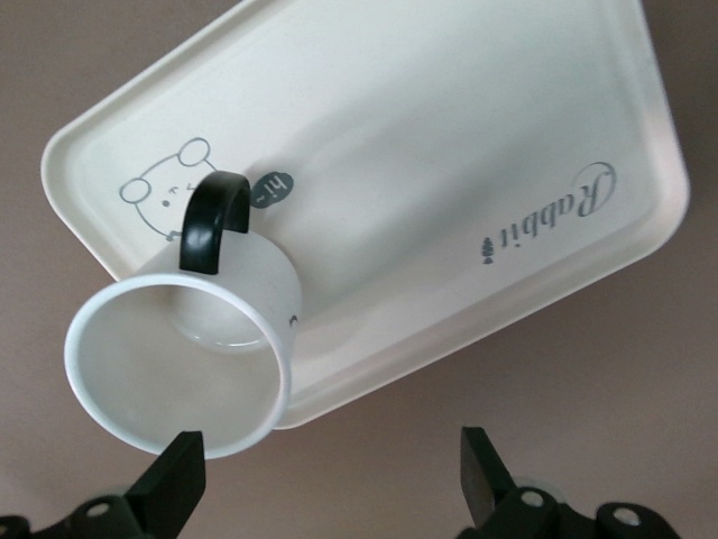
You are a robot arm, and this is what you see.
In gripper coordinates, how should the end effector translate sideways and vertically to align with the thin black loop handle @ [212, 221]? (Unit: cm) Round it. left: 5 cm; up: 8 cm
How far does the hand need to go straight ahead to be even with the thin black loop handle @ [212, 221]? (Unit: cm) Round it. 2 cm
